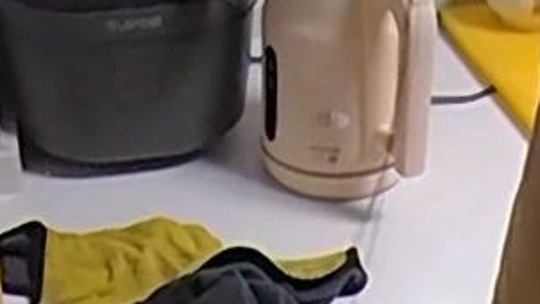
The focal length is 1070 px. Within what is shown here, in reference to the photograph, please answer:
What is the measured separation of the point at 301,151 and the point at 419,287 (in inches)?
10.13

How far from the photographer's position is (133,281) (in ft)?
3.07

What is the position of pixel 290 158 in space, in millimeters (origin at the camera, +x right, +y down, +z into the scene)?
(20, 6, 1049)

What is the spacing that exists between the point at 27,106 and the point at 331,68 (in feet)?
1.07

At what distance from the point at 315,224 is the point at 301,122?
0.889 feet

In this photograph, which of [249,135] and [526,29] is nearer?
[249,135]

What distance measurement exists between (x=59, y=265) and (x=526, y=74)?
614 millimetres

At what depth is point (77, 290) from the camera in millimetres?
929

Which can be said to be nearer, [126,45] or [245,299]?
[245,299]

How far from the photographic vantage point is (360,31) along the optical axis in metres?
0.97

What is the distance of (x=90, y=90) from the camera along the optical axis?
111.5 cm

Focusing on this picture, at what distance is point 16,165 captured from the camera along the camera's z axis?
3.588 ft

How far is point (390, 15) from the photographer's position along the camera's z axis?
0.95m

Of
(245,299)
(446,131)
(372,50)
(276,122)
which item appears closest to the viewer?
(245,299)

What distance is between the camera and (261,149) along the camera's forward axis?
1151 mm

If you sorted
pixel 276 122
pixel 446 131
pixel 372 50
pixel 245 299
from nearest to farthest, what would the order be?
pixel 245 299 → pixel 372 50 → pixel 276 122 → pixel 446 131

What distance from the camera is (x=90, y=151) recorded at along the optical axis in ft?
3.73

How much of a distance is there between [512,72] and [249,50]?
0.33 meters

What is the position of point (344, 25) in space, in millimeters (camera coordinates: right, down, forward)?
(68, -115, 971)

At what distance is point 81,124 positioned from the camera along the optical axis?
1128mm

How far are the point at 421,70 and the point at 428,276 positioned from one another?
1.083 ft

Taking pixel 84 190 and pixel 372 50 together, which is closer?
pixel 372 50

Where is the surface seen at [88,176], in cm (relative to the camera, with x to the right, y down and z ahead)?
(-18.9, 2.5, 110.9)
